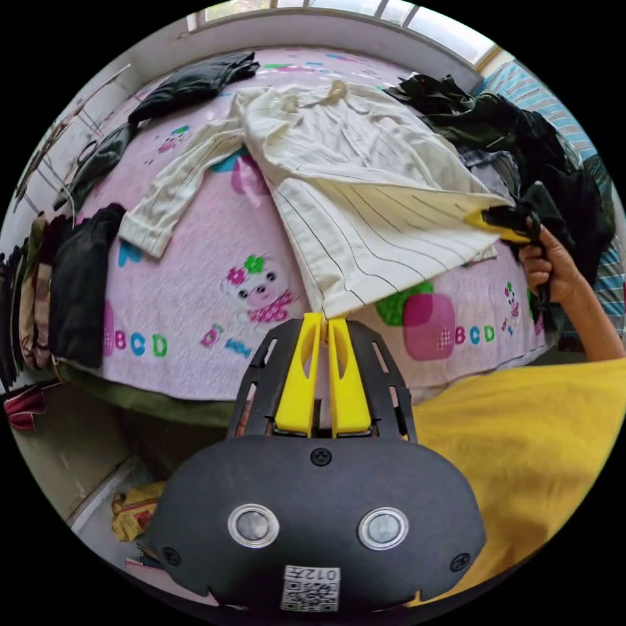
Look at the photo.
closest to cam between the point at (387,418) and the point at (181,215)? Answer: Closer: the point at (387,418)
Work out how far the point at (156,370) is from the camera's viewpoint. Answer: Roughly 0.194m.
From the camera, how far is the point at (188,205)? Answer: Roughly 0.208m from the viewpoint.
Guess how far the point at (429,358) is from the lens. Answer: Its depth is about 0.242m.
